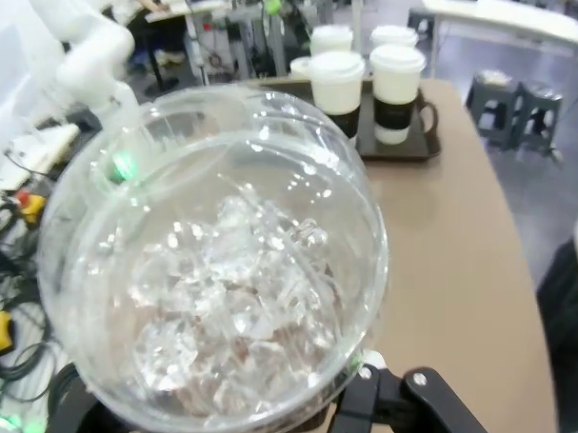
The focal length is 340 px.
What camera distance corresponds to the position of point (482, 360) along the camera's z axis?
1.088ft

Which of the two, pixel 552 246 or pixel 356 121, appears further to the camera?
pixel 552 246

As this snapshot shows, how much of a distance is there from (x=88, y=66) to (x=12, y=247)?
544mm

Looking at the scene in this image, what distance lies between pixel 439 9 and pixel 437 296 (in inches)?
60.53

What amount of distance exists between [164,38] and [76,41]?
90.30 inches

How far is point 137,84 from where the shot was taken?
3.12m

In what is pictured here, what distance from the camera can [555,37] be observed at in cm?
121.3

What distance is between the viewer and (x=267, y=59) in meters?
2.50

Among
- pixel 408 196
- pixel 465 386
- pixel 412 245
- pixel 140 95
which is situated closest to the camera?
pixel 465 386

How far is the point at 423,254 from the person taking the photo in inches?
17.45

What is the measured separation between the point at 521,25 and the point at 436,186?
1469 mm

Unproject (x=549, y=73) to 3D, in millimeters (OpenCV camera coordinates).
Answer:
(2731, -1520, 2663)

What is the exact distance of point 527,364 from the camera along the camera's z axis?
1.032 feet

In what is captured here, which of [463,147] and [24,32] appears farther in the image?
[24,32]

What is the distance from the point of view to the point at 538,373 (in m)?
0.30

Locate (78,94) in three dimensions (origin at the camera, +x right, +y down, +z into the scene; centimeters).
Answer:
(-45.3, -26.4, 61.6)

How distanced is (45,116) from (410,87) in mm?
2996

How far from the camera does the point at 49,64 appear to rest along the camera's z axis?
2269mm

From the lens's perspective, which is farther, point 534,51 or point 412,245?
point 534,51

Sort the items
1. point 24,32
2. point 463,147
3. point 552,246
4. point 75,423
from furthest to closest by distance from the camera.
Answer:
1. point 24,32
2. point 552,246
3. point 463,147
4. point 75,423

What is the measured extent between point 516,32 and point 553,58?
9.160ft

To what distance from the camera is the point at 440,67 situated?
2737 mm

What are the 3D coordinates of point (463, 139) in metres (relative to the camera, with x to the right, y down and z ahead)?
(0.339, -0.152, 0.605)
